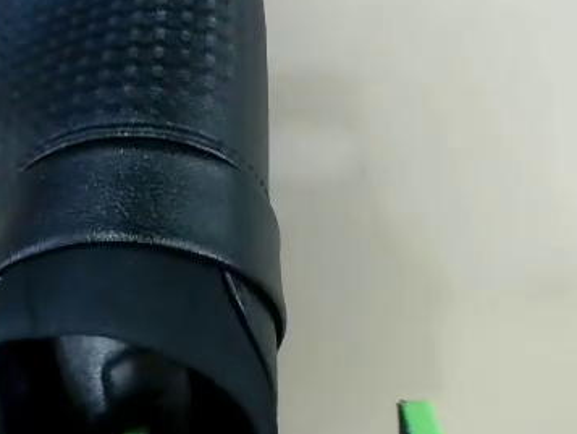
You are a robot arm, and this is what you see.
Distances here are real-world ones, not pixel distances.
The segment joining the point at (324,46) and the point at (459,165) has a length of 6 centimetres.
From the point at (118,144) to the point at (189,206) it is 2 centimetres.
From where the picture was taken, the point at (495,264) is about 22 centimetres away.
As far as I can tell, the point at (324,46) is 19 centimetres from the camera.
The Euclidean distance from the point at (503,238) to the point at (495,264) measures 1 centimetre.
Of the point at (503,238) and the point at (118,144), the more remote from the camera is the point at (503,238).
